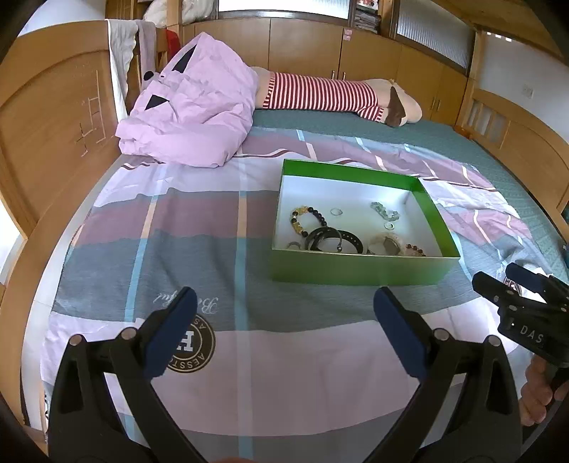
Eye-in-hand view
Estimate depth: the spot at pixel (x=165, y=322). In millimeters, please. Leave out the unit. 74
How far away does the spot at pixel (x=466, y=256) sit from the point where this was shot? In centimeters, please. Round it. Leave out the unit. 32
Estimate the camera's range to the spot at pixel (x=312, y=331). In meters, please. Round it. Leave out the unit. 0.24
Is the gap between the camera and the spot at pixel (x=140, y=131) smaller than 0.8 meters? yes
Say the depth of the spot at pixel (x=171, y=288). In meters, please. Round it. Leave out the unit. 0.26
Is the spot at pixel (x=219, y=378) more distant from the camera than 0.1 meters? yes
